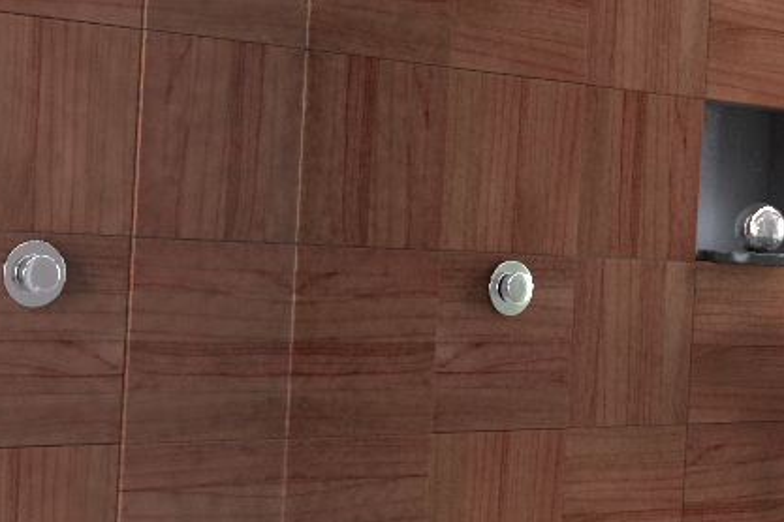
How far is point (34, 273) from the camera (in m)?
2.431
